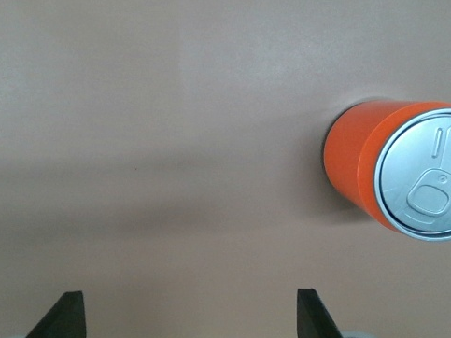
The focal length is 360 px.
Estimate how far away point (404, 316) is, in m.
0.689
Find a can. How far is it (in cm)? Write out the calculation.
Pixel: (423, 166)
Endpoints: (415, 237), (418, 102)
Size in the image = √((418 - 415)² + (237 - 102)²) = 135 px
True size ≈ 16.9 cm
Depth = focal length × true size / size in the image = 360 × 16.9 / 135 = 45.1 cm
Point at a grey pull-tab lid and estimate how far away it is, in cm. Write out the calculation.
Pixel: (442, 176)
Endpoints: (443, 109), (443, 239)
Size in the image = 239 - 109 = 130 px
True size ≈ 16.1 cm
Depth = focal length × true size / size in the image = 360 × 16.1 / 130 = 44.6 cm
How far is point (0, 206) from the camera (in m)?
0.675
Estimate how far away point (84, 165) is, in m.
0.656
